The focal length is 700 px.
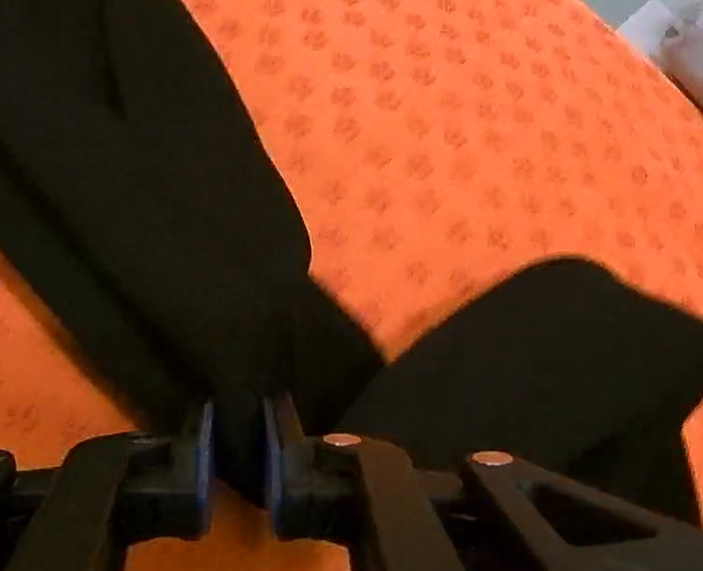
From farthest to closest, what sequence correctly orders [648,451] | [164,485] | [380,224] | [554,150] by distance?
1. [554,150]
2. [380,224]
3. [648,451]
4. [164,485]

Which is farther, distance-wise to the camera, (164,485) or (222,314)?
(222,314)

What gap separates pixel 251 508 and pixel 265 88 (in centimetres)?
17.6

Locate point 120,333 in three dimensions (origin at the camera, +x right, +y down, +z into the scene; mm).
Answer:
(-65, 14, 189)

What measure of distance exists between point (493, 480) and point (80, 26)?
0.212 meters

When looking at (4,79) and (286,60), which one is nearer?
(4,79)

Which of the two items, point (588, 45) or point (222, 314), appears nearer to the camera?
point (222, 314)

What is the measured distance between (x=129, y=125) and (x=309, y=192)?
0.087m

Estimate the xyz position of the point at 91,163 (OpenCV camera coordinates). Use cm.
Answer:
(-7.6, -3.6, 19.1)

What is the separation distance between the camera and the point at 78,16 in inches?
8.80

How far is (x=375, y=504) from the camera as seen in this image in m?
0.080

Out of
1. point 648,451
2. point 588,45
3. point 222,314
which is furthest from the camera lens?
point 588,45

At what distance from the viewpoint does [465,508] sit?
88 millimetres

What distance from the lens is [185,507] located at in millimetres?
90

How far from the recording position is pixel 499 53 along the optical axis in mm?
357

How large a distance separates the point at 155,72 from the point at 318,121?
0.295 feet

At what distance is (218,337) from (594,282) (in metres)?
0.141

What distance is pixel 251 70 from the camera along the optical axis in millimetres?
293

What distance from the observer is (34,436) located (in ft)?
0.645

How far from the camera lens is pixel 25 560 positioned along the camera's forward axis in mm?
61

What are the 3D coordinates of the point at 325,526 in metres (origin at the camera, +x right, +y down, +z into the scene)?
(-0.003, 0.034, 0.094)

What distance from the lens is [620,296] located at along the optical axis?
24.4cm

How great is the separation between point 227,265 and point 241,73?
13.3cm
